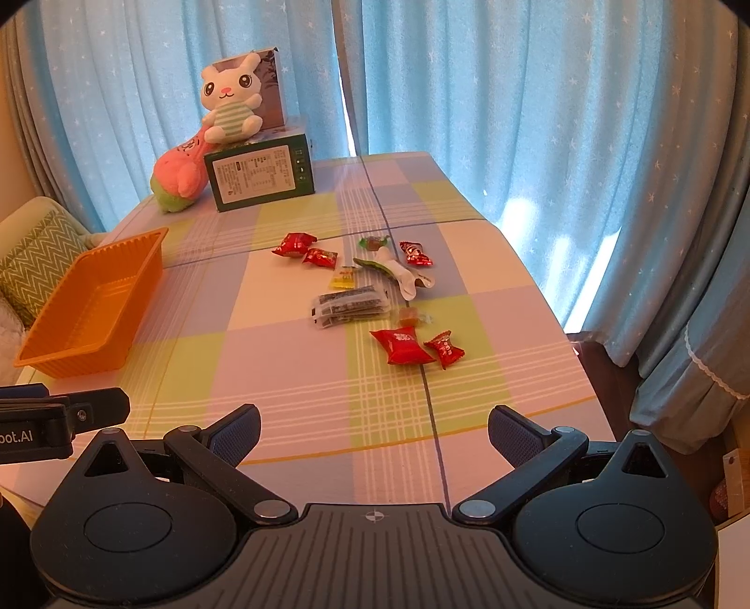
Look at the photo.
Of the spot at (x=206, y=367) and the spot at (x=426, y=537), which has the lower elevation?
the spot at (x=206, y=367)

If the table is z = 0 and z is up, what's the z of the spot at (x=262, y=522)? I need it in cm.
about 21.9 cm

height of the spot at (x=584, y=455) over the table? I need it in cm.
about 20.0 cm

